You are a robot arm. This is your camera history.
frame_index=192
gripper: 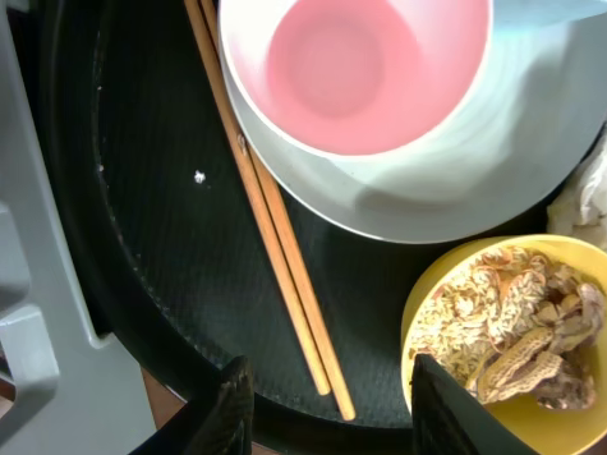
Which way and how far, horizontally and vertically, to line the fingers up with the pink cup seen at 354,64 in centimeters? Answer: Right by 1.0 centimetres / up by 5.7 centimetres
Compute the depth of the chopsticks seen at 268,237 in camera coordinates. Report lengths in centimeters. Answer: 21.1 centimetres
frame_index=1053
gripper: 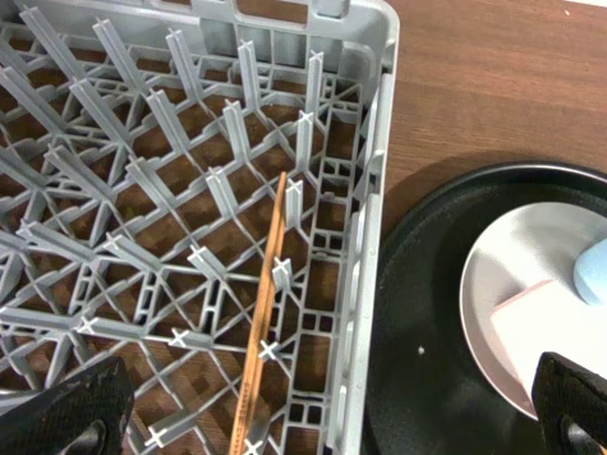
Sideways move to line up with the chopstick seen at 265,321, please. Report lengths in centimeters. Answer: Left by 5.3 centimetres
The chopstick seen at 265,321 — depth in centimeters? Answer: 31.4 centimetres
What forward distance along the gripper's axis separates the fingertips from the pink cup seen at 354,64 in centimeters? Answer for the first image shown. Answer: 14.0 centimetres
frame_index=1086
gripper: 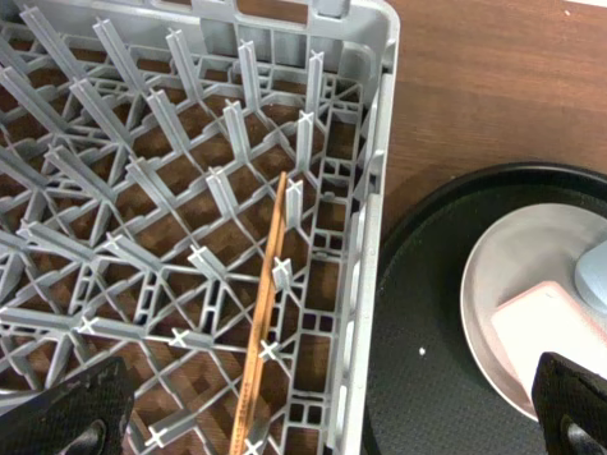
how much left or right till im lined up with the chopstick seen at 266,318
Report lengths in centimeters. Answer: Left by 5.2 centimetres
